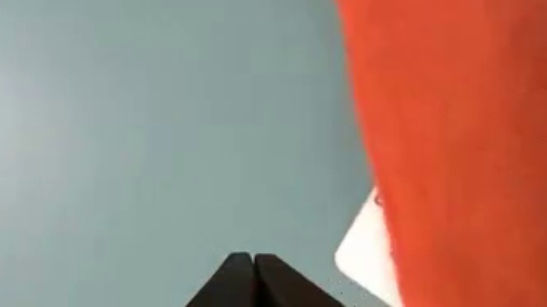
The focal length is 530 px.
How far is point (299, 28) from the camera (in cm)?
18.8
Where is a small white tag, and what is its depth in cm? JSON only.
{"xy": [374, 252], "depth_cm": 16.3}
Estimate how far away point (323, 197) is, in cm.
17.8
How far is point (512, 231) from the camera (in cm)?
13.5
